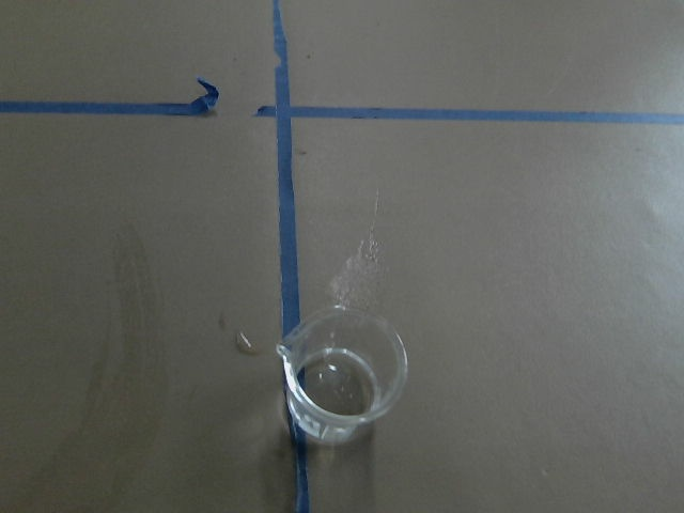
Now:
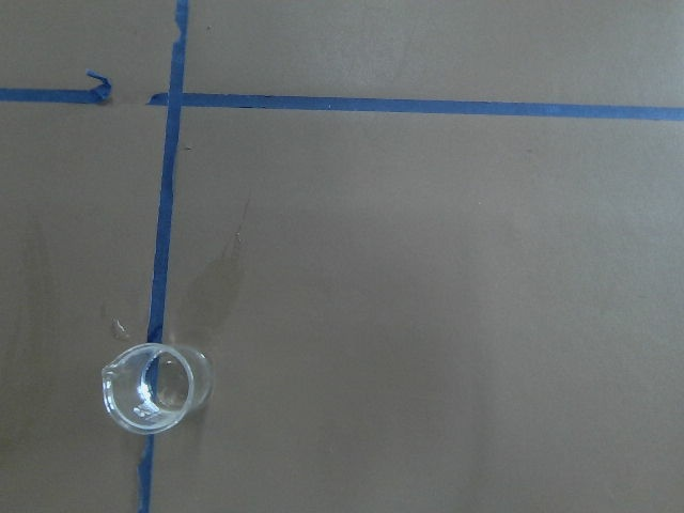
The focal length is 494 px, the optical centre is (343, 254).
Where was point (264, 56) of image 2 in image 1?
[366, 78]
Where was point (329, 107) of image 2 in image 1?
[439, 117]
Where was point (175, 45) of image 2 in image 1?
[277, 69]
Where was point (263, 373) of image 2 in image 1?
[434, 382]
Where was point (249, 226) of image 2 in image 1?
[383, 222]
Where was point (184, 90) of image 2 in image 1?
[291, 104]
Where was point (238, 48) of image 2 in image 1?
[340, 72]
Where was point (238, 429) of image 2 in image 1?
[419, 458]
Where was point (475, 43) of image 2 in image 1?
[553, 70]
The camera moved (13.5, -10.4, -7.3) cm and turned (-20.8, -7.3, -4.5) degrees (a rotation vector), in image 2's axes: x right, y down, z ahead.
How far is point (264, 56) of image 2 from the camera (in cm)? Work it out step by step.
Same point in image 1: (366, 78)
Lens distortion: small
Corrected for the turn = (366, 78) rotated by (20.8, 7.3, 4.5) degrees = (470, -167)
Shift in y = -167 − 56 = -223 px
Pixels from centre = -167 − 254 = -421 px
Depth = (focal length × move down − pixels from centre × move ahead) ÷ shift = (494 × (-10.4) − (-421) × (-7.3)) ÷ (-223) = (-5137.6 − 3073.3) ÷ (-223) = -8210.9 ÷ (-223) = 36.8 cm
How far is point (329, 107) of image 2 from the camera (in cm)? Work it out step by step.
Same point in image 1: (439, 117)
Lens distortion: small
Corrected for the turn = (439, 117) rotated by (20.8, 7.3, 4.5) degrees = (555, -106)
Shift in x = 555 − 329 = 226 px
Pixels from centre = 555 − 343 = 212 px
Depth = (focal length × move right − pixels from centre × move ahead) ÷ shift = (494 × 13.5 − 212 × (-7.3)) ÷ 226 = (6669 − (-1547.6)) ÷ 226 = 8216.6 ÷ 226 = 36.4 cm
